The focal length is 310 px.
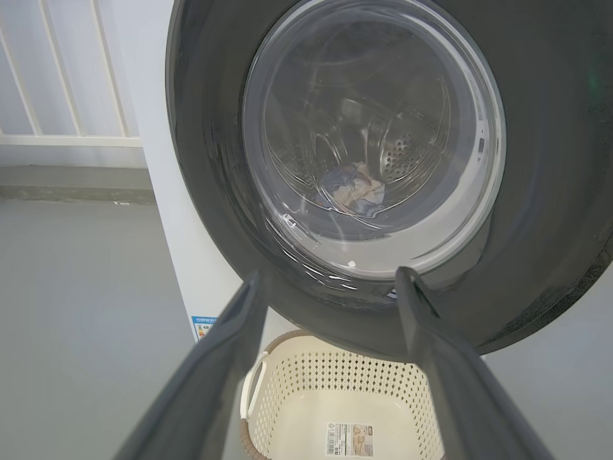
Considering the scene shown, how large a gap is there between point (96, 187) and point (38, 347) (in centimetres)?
63.8

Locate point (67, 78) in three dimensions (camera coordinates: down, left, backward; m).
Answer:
(-0.517, 0.813, -1.099)

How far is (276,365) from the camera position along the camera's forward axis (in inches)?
20.59

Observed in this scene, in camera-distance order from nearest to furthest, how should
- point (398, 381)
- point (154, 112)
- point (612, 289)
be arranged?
point (154, 112) < point (398, 381) < point (612, 289)

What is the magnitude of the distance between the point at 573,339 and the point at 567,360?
7.7cm

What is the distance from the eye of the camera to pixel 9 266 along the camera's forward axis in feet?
3.009

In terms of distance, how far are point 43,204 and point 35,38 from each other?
568mm

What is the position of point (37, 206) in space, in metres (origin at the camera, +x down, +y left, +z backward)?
(-0.088, 0.979, -1.205)

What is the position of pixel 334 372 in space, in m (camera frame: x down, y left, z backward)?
(0.258, -0.051, -0.562)

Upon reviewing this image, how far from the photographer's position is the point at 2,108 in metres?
1.169

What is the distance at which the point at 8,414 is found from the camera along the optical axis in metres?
0.561

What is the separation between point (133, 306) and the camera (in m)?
0.781

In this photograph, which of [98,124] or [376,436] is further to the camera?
[98,124]

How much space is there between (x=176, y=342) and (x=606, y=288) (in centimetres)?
113.5

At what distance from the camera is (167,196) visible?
0.457m

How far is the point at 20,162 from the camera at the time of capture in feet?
4.271

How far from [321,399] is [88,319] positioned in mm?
563

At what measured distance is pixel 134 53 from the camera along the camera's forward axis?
14.28 inches

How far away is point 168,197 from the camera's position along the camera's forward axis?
458mm

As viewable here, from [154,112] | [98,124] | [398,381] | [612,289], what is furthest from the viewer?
[98,124]

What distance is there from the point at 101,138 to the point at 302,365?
1.125m

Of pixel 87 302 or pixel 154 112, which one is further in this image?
pixel 87 302

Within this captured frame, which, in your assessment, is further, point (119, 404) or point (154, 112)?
point (119, 404)
